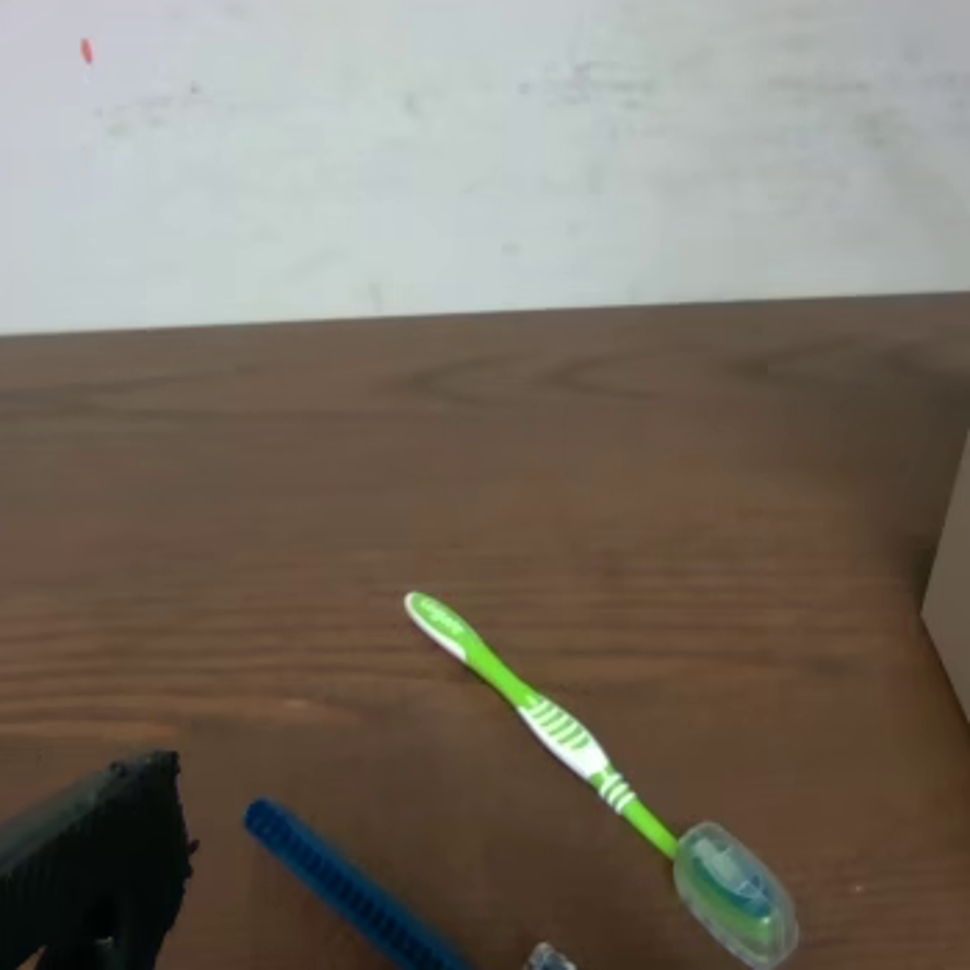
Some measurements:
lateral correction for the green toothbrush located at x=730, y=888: right
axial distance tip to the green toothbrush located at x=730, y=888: 3.7 inches
